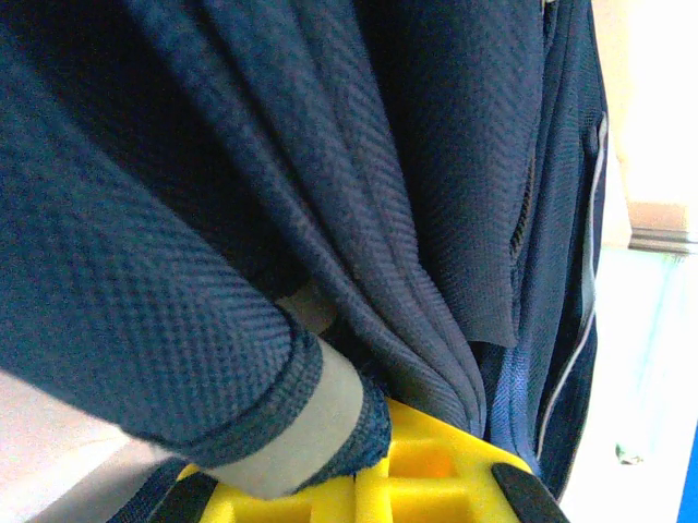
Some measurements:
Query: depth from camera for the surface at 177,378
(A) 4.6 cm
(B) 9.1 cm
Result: (A)
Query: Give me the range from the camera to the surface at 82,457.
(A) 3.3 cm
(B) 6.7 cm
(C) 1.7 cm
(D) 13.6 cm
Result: (D)
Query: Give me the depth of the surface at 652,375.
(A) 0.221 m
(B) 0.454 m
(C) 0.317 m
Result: (B)
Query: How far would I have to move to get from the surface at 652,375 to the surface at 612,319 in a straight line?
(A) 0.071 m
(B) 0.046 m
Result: (A)
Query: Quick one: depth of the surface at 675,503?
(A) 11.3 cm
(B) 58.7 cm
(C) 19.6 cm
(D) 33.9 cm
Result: (B)
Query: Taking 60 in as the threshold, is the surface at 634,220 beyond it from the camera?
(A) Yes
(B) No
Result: (B)
